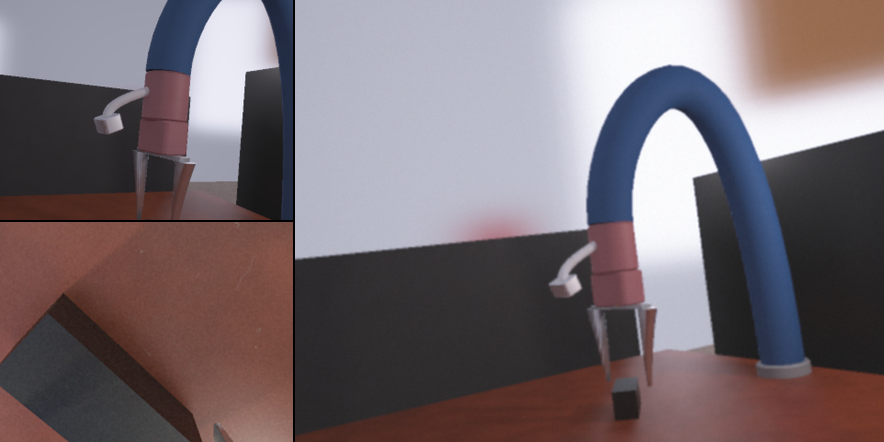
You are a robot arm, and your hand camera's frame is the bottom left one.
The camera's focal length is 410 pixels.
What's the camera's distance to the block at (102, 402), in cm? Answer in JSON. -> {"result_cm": 16.0}
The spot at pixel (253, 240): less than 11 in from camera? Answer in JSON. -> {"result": true}
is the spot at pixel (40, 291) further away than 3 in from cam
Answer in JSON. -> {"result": true}
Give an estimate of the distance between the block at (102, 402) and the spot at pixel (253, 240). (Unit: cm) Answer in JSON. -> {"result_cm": 9.8}
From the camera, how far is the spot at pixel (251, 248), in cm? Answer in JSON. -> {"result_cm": 18.9}
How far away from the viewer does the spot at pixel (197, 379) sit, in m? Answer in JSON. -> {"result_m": 0.205}
